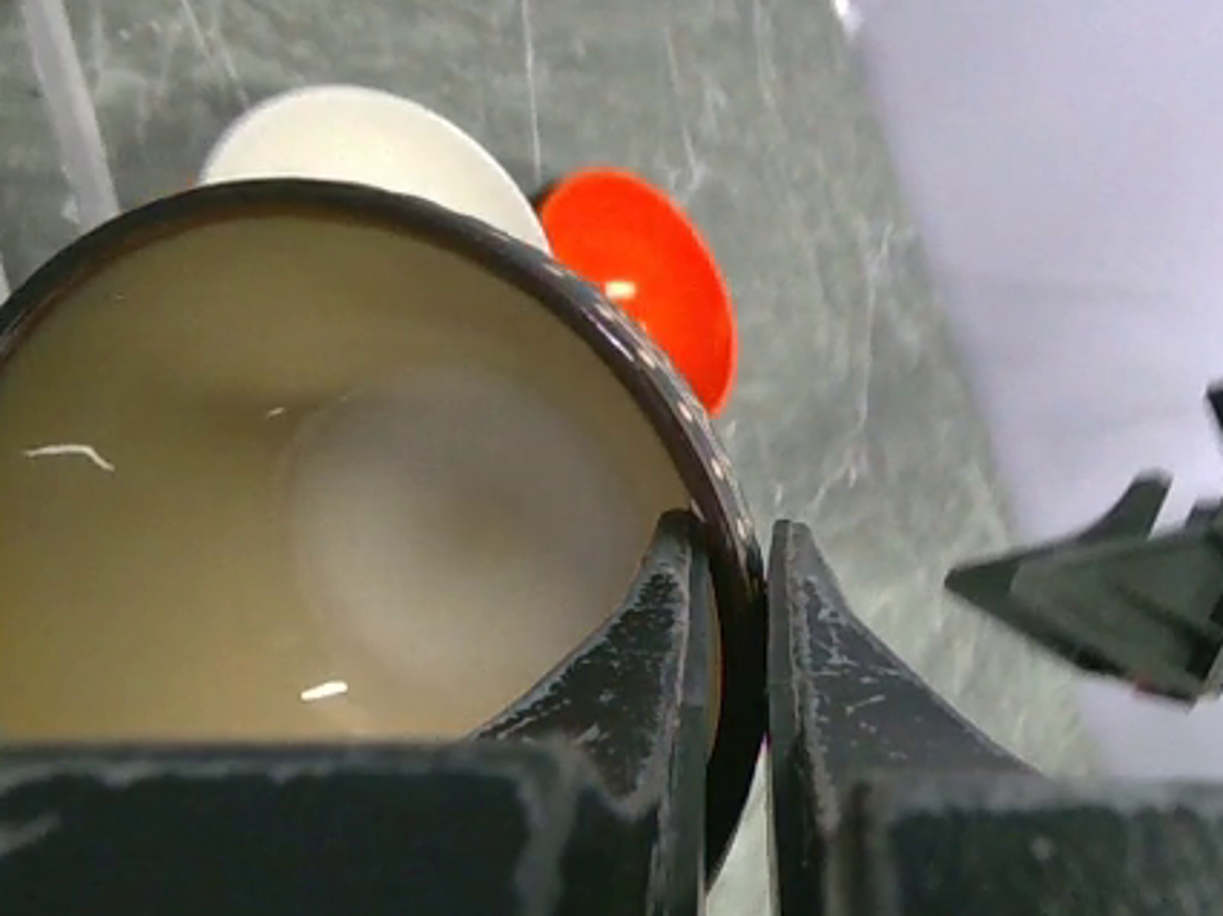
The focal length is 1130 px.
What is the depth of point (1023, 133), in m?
0.846
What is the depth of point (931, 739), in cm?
8.1
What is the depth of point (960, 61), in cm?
87.5
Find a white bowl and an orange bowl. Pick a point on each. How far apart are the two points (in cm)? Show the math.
White bowl: at (354, 136), depth ~ 34.4 cm
Orange bowl: at (618, 231), depth ~ 47.4 cm
Gap in the image plane ~ 6.6 cm
Depth gap = 47.4 - 34.4 = 13.0 cm
Distance = sqrt(gap in the image plane**2 + depth gap**2) = sqrt(6.6**2 + 13.0**2) = 14.6 cm
